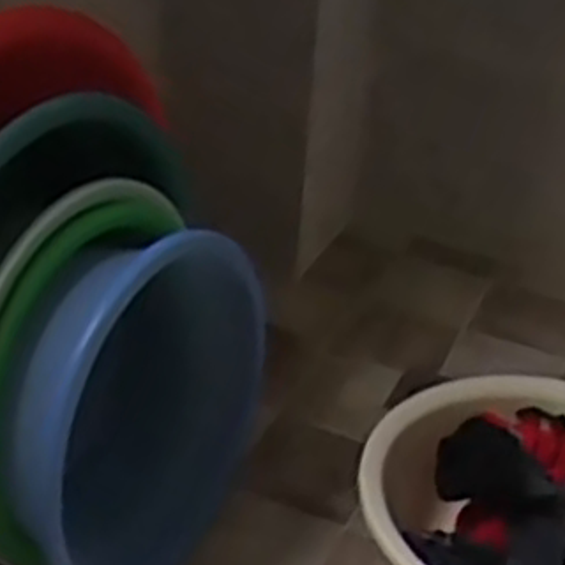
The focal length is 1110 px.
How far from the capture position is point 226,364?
3.853 ft

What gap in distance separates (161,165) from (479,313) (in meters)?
0.64

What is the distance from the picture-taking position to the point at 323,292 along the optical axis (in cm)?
164.3

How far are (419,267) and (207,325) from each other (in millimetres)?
617

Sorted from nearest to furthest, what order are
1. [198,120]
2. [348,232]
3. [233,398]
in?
[233,398] → [198,120] → [348,232]

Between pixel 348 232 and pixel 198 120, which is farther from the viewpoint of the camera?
pixel 348 232

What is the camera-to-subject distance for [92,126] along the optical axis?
99.0 cm

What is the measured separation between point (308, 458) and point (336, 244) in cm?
47.2

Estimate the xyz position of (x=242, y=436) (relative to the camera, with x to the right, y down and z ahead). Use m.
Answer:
(-0.045, 0.175, 1.244)

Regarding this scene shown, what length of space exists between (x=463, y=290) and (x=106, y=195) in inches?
28.88

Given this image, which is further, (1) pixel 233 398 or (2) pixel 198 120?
(2) pixel 198 120

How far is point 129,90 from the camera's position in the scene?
106.0cm

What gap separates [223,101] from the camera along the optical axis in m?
1.49

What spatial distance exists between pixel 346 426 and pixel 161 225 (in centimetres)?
40.7

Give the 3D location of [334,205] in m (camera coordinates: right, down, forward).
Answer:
(0.077, -0.112, 1.655)

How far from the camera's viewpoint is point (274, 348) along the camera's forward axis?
1438 mm

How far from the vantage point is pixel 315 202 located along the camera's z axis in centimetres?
164.4

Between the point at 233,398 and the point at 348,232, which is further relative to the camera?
the point at 348,232

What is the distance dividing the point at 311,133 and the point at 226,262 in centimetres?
53.3

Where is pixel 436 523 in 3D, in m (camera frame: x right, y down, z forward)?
(0.160, 0.250, 1.136)

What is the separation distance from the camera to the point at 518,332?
5.086 ft

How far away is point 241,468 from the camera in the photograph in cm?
122.8

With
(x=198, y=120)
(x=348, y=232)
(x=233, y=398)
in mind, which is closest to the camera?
(x=233, y=398)
